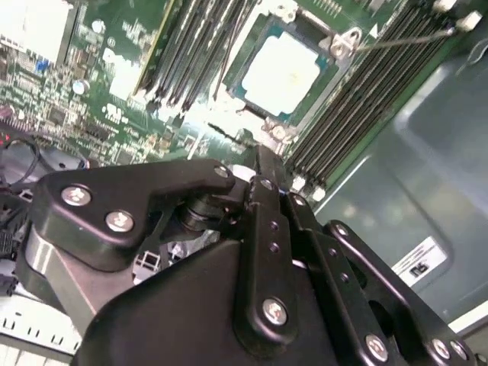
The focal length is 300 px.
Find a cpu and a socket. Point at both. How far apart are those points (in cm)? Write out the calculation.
Cpu: pixel (290, 65), depth ≈ 20.6 cm
Socket: pixel (341, 43), depth ≈ 20.0 cm
Offset across the image ≈ 3.6 cm
Depth offset = 20.6 − 20.0 = 0.6 cm
Straight-line distance = √(offset across the image² + depth offset²) = √(3.6² + 0.6²) = 3.6 cm
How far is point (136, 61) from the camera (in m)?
0.21
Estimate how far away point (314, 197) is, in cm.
25.0
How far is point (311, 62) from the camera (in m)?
0.21
